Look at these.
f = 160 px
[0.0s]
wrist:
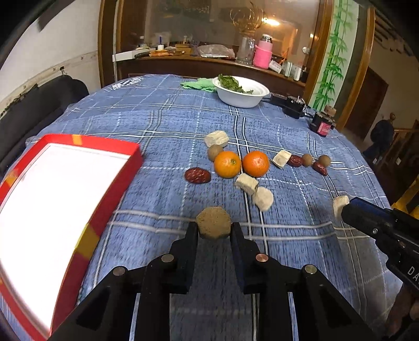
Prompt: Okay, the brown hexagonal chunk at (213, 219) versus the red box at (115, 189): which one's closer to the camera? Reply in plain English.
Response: The brown hexagonal chunk is in front.

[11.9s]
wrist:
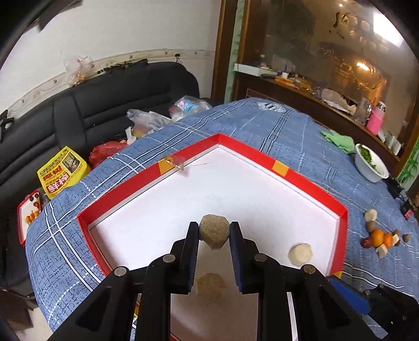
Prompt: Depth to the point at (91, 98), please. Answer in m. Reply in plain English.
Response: Its depth is about 0.647 m.

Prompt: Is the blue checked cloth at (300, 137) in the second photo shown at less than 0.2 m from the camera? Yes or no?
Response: No

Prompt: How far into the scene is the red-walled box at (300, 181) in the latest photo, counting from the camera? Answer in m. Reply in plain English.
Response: Somewhere near 0.226 m.

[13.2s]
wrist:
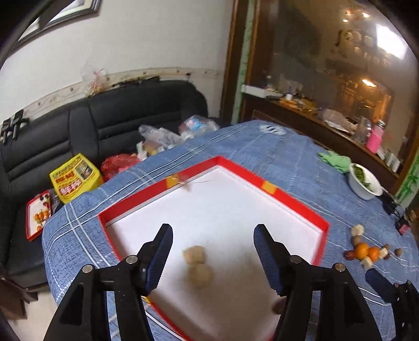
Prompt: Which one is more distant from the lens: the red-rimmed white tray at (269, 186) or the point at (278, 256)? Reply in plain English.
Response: I think the red-rimmed white tray at (269, 186).

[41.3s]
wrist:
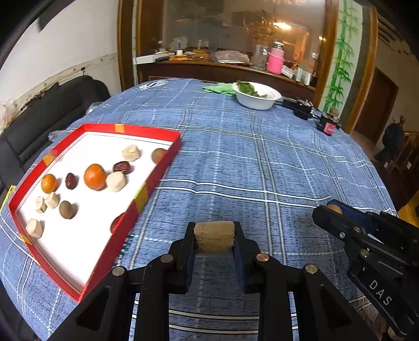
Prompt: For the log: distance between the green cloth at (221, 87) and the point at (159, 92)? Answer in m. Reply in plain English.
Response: About 0.225 m, straight-line.

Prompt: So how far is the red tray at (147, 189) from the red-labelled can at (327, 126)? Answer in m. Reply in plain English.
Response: Looks like 0.504 m.

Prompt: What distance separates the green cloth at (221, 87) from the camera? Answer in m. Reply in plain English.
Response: Maybe 0.516 m.

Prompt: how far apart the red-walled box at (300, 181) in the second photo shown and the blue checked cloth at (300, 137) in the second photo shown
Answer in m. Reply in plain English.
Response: Close to 0.252 m.

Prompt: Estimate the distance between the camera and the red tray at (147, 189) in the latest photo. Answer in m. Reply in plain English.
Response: Approximately 0.178 m.

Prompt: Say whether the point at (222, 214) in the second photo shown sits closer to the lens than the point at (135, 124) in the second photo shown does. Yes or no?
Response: Yes

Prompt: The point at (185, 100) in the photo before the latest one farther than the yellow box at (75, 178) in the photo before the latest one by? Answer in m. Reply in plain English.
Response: It's 0.541 m farther away.

